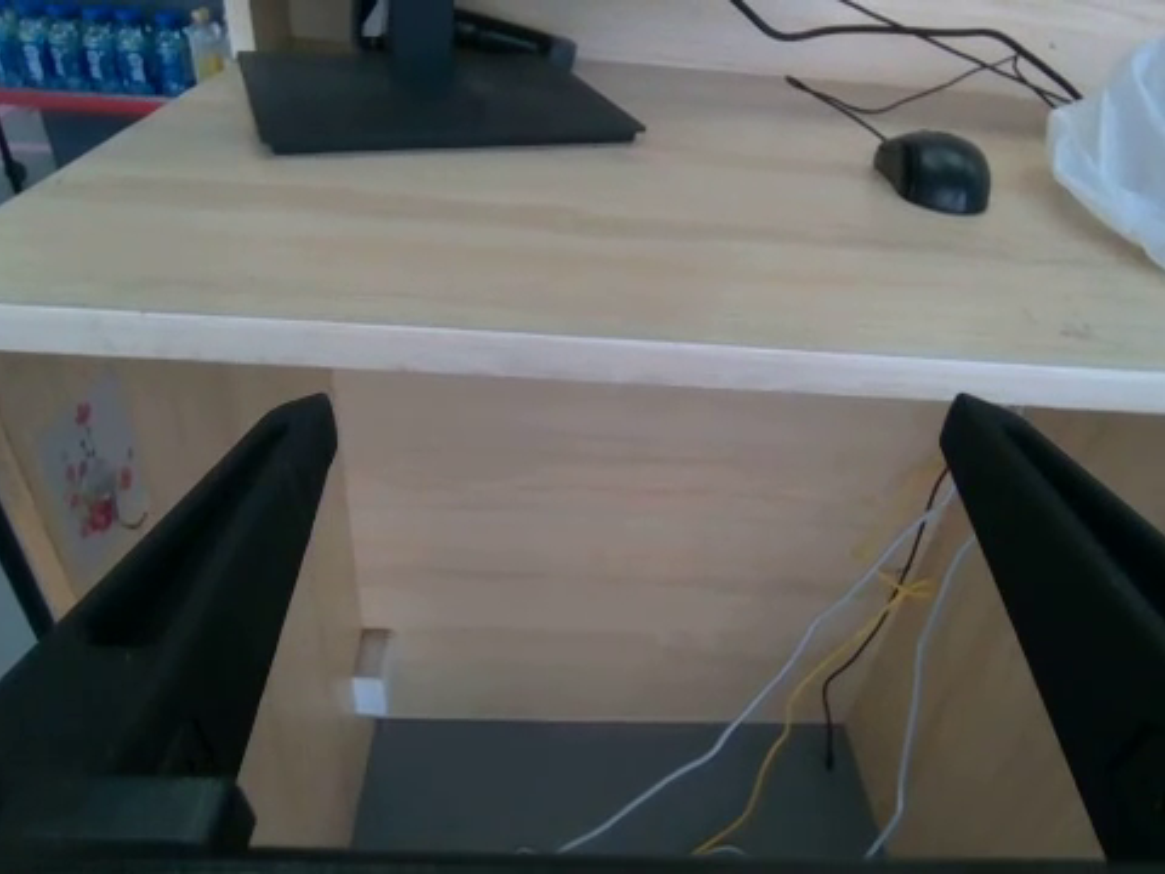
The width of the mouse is 0.063 m.
